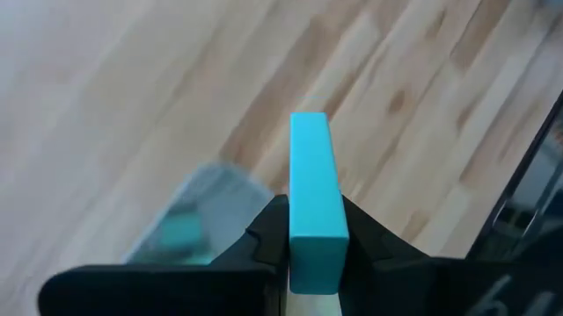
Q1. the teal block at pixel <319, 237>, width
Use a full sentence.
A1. The teal block at pixel <319, 237> is roughly 0.6 inches across.

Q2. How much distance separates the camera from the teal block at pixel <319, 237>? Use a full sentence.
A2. From where the picture was taken, the teal block at pixel <319, 237> is about 2.9 inches away.

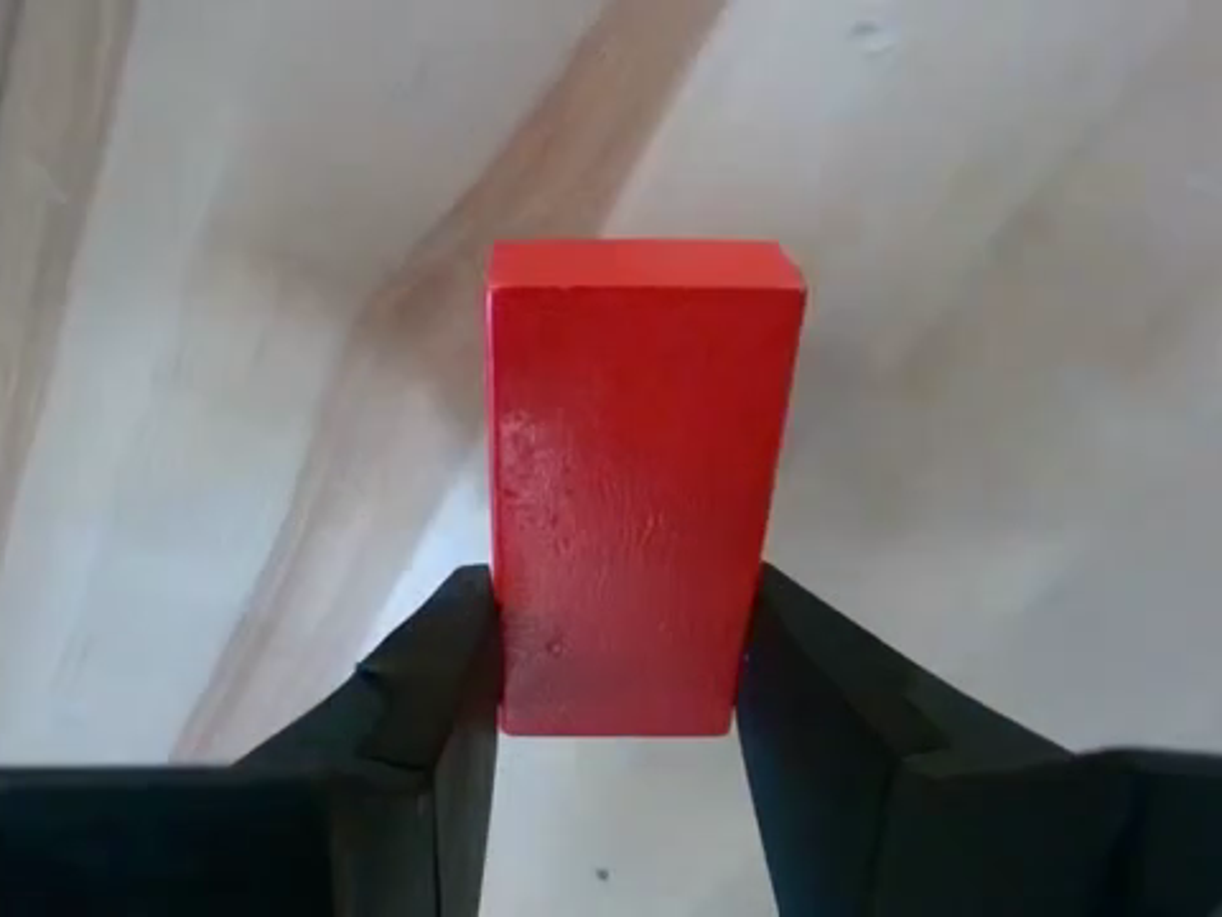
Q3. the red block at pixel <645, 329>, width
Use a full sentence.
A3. The red block at pixel <645, 329> is roughly 1.1 inches across.

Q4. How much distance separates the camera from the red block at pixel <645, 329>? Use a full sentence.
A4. From where the picture was taken, the red block at pixel <645, 329> is about 3.0 inches away.

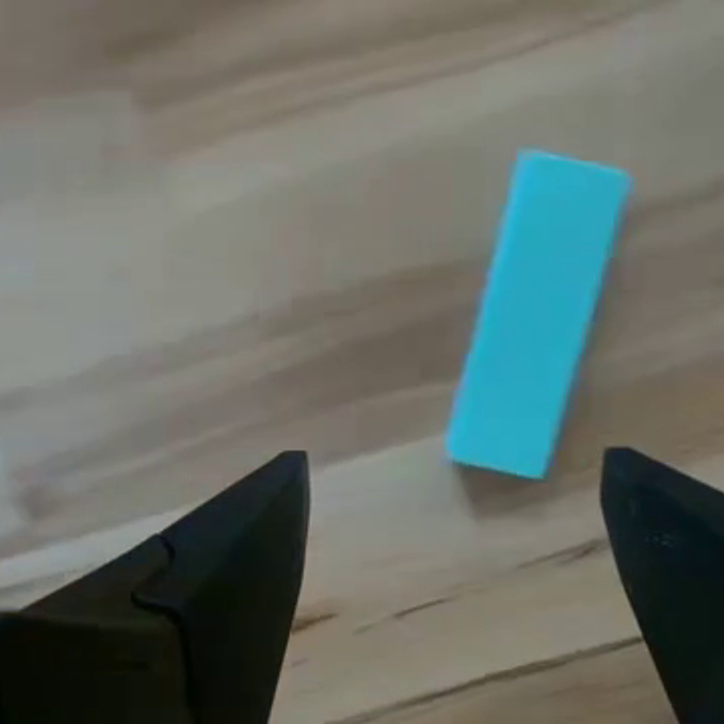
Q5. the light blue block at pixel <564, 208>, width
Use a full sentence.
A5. The light blue block at pixel <564, 208> is roughly 1.2 inches across.

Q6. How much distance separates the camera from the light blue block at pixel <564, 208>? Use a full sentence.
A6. From where the picture was taken, the light blue block at pixel <564, 208> is about 7.2 inches away.

